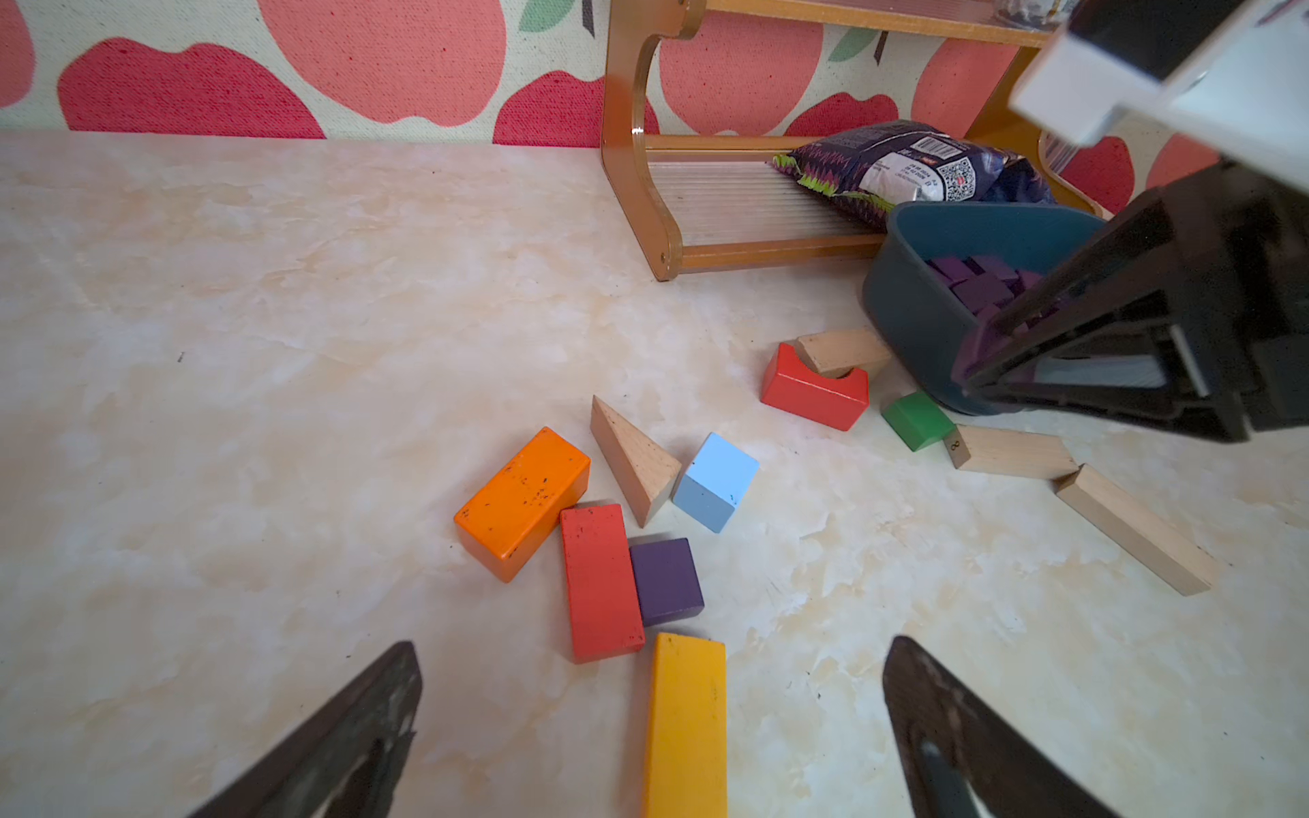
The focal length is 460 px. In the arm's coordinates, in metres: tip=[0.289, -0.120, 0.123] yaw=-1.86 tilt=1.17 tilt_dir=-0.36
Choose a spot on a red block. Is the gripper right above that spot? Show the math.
Red block: at (802, 393)
Going straight down, the gripper lands at: (601, 729)
Gap right in the picture ≈ 0.112 m
Gap up in the picture ≈ 0.160 m
Picture right, in the arm's axes = (cos(yaw), sin(yaw)) = (cos(-1.86), sin(-1.86)) = (-0.285, -0.958)
Picture up, in the arm's axes = (-sin(yaw), cos(yaw)) = (0.958, -0.285)
Move = gap right × picture right + gap up × picture up = 0.112 × (-0.285, -0.958) + 0.160 × (0.958, -0.285) = (0.121, -0.153) m
New position = tip + move = (0.289, -0.120) + (0.121, -0.153) = (0.410, -0.273) m
Length of the move = √(0.121² + (-0.153)²) = 0.195 m
Lined up (within 0.02 m)? 0.195 ≥ 0.02, so no
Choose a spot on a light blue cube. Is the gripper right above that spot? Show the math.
Light blue cube: at (716, 478)
Going straight down, the gripper lands at: (601, 729)
Gap right in the picture ≈ 0.049 m
Gap up in the picture ≈ 0.093 m
Picture right, in the arm's axes = (cos(yaw), sin(yaw)) = (cos(-1.86), sin(-1.86)) = (-0.285, -0.958)
Picture up, in the arm's axes = (-sin(yaw), cos(yaw)) = (0.958, -0.285)
Move = gap right × picture right + gap up × picture up = 0.049 × (-0.285, -0.958) + 0.093 × (0.958, -0.285) = (0.075, -0.073) m
New position = tip + move = (0.289, -0.120) + (0.075, -0.073) = (0.364, -0.193) m
Length of the move = √(0.075² + (-0.073)²) = 0.105 m
Lined up (within 0.02 m)? 0.105 ≥ 0.02, so no
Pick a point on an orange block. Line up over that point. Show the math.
Orange block: at (506, 521)
Going straight down, the gripper lands at: (601, 729)
Gap right in the picture ≈ -0.047 m
Gap up in the picture ≈ 0.065 m
Picture right, in the arm's axes = (cos(yaw), sin(yaw)) = (cos(-1.86), sin(-1.86)) = (-0.285, -0.958)
Picture up, in the arm's axes = (-sin(yaw), cos(yaw)) = (0.958, -0.285)
Move = gap right × picture right + gap up × picture up = -0.047 × (-0.285, -0.958) + 0.065 × (0.958, -0.285) = (0.076, 0.027) m
New position = tip + move = (0.289, -0.120) + (0.076, 0.027) = (0.365, -0.093) m
Length of the move = √(0.076² + 0.027²) = 0.081 m
Lined up before moving (within 0.02 m)? 0.081 ≥ 0.02, so no
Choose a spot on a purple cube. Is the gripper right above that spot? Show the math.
Purple cube: at (670, 594)
Going straight down, the gripper lands at: (601, 729)
Gap right in the picture ≈ 0.027 m
Gap up in the picture ≈ 0.046 m
Picture right, in the arm's axes = (cos(yaw), sin(yaw)) = (cos(-1.86), sin(-1.86)) = (-0.285, -0.958)
Picture up, in the arm's axes = (-sin(yaw), cos(yaw)) = (0.958, -0.285)
Move = gap right × picture right + gap up × picture up = 0.027 × (-0.285, -0.958) + 0.046 × (0.958, -0.285) = (0.036, -0.039) m
New position = tip + move = (0.289, -0.120) + (0.036, -0.039) = (0.325, -0.159) m
Length of the move = √(0.036² + (-0.039)²) = 0.053 m
Lined up (within 0.02 m)? 0.053 ≥ 0.02, so no
